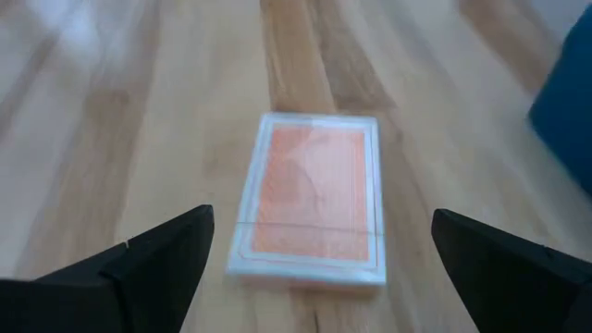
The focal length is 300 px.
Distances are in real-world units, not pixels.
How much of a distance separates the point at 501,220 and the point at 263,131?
0.460ft

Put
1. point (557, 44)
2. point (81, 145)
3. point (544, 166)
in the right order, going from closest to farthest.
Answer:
1. point (544, 166)
2. point (81, 145)
3. point (557, 44)

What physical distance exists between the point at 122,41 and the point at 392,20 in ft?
0.814

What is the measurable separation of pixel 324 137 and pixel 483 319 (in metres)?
0.116

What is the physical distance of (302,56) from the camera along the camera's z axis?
0.247 m

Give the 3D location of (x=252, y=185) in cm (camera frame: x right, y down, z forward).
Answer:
(-2.4, 1.0, 16.1)

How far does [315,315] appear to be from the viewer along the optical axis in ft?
0.440

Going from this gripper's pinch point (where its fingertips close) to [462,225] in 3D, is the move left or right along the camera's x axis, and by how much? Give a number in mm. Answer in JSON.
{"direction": "right", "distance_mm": 39}

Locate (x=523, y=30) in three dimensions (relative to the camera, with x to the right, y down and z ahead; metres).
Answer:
(0.194, -0.117, 0.255)

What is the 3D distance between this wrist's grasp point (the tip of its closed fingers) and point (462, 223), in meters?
0.044

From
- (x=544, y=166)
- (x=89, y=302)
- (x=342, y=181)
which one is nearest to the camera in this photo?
(x=89, y=302)

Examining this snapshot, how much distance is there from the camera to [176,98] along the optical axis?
0.733 feet

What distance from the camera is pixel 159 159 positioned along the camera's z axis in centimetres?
19.0

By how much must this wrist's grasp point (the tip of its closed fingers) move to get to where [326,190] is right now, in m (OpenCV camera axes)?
(0.005, -0.007, 0.044)

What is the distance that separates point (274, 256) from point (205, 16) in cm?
25.8

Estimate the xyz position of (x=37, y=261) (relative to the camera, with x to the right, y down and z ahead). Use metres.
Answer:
(-0.134, 0.048, 0.154)

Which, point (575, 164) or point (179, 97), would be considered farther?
point (179, 97)

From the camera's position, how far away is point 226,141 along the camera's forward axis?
196 millimetres

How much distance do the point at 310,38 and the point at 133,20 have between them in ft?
0.584

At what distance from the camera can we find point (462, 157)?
0.181 m

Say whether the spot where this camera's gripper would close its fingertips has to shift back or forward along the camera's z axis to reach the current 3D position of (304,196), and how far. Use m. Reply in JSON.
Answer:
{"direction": "forward", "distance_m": 0.043}

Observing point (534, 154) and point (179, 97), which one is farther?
point (179, 97)

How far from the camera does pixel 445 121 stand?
0.199 m

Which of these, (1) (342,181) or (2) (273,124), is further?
(2) (273,124)

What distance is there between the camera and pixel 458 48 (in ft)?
0.805

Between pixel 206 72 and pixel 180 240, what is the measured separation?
19.0 cm

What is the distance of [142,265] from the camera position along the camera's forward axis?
0.215ft
